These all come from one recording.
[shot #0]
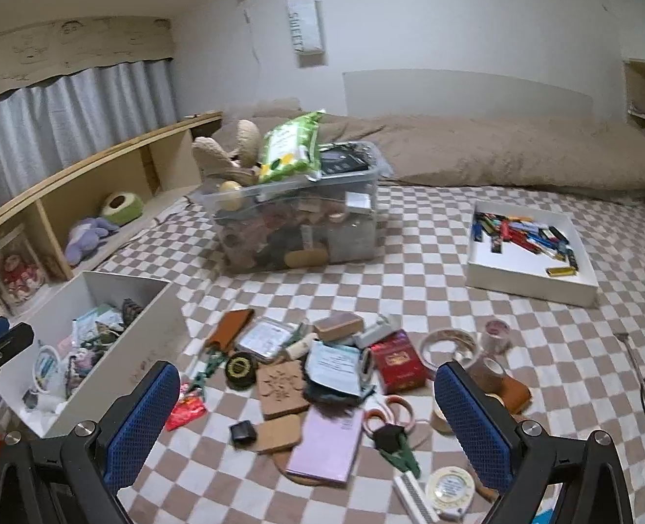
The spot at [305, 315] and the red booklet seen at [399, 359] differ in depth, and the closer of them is the red booklet seen at [399, 359].
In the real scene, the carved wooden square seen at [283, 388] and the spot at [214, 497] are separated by 167 millimetres, point to point.
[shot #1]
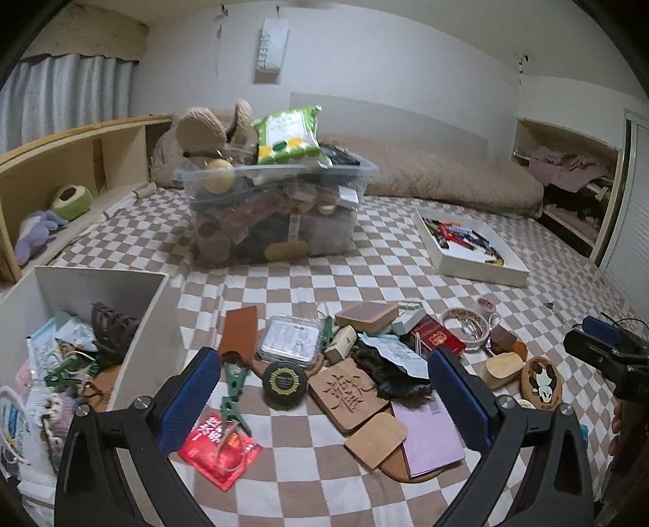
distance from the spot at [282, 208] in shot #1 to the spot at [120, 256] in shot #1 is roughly 386 millimetres
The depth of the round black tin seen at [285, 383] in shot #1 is 248 millimetres.
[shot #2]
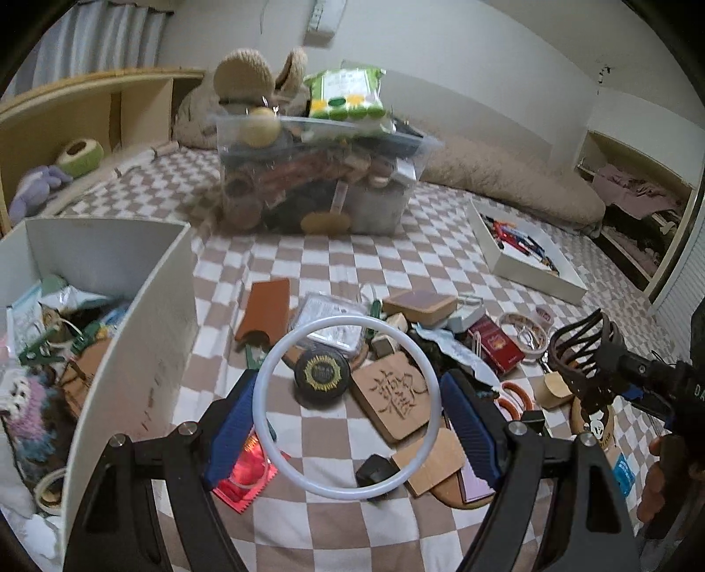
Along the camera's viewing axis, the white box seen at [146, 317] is 129 millimetres out.
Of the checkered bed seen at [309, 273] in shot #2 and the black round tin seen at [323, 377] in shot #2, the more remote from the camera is the checkered bed.
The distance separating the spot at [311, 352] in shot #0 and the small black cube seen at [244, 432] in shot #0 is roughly 134 millimetres.
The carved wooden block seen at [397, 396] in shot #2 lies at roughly 230 millimetres from the camera.
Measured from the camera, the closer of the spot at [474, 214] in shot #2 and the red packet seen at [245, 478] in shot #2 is the red packet seen at [245, 478] in shot #2.
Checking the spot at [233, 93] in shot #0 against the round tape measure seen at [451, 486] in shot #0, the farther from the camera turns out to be the spot at [233, 93] in shot #0.
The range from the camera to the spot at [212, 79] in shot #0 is 1234 millimetres.
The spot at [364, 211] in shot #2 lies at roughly 458 millimetres from the camera.
